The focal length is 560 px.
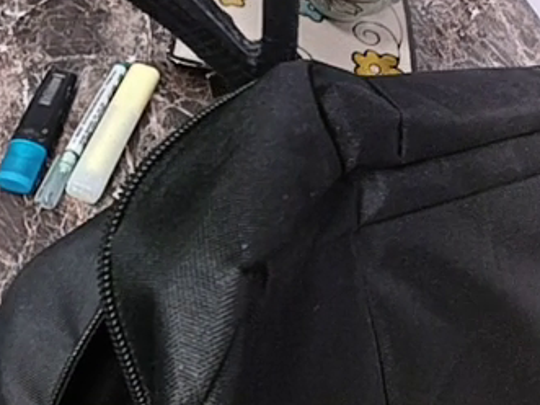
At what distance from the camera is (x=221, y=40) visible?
154 millimetres

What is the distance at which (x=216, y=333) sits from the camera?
0.289ft

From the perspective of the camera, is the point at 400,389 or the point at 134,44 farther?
the point at 134,44

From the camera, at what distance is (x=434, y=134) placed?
17.8 centimetres

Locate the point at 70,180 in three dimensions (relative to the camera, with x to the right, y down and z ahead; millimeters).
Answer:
(-127, -14, 342)

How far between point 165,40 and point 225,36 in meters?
0.30

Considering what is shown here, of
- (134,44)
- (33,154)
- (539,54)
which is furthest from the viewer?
(539,54)

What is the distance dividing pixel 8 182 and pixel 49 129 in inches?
1.90

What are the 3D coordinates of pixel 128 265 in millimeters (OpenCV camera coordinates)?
(-27, 12, 105)

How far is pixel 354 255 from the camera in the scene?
174 mm

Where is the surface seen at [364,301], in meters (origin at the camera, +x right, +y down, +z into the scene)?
(0.030, 0.031, 0.173)

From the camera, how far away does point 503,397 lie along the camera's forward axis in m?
0.19

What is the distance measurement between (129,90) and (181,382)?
32.9cm

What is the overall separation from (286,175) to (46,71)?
34.0cm

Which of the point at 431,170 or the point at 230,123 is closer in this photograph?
the point at 230,123

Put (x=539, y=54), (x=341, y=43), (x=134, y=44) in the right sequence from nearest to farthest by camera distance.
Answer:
1. (x=134, y=44)
2. (x=341, y=43)
3. (x=539, y=54)

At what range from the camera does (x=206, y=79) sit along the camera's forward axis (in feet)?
1.41

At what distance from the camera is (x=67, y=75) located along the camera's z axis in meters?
0.38

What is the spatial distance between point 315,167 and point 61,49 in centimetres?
34.6

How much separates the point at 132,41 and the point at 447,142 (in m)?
0.32

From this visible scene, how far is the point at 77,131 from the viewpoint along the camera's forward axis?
361mm

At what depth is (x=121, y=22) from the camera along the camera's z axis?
1.445 feet
